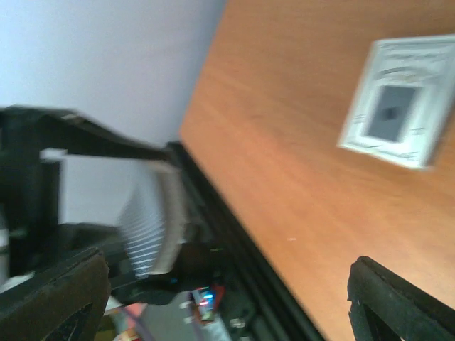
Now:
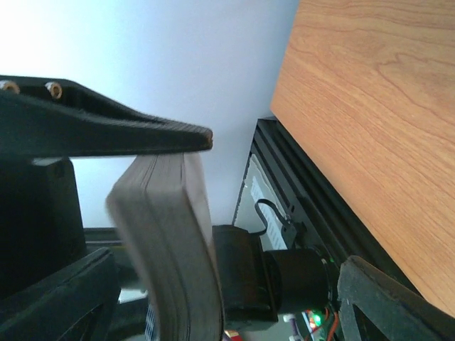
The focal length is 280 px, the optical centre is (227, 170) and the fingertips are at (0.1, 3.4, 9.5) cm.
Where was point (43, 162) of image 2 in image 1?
[48, 161]
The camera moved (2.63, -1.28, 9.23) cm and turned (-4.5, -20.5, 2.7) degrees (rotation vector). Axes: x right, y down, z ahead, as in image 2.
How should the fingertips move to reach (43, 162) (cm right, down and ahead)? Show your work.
Same point in image 1: (48, 161)
Lens distortion: small
Corrected for the turn = (48, 161) rotated by (4.5, 20.5, -2.7) degrees = (166, 147)
Parallax in x = 166 - 43 = 123 px
Pixels from centre = 166 - 227 = -61 px
Depth = (focal length · move right - pixels from centre · move ahead) / parallax = (280 · 2.63 - (-61) · 9.23) / 123 = (736.4 - (-563.03)) / 123 = 1299.43 / 123 = 10.6 cm
Right of the camera = (x - centre x) · depth / focal length = (43 - 227) · 10.6 / 280 = -7.0 cm
Down from the camera = (y - centre y) · depth / focal length = (162 - 170) · 10.6 / 280 = -0.3 cm
From the fingertips = (right, down, depth) - fingertips = (-7.0, -0.3, 10.6) - (0.1, 3.4, 9.5) = (-7.1, -3.7, 1.1) cm
Between the fingers? no
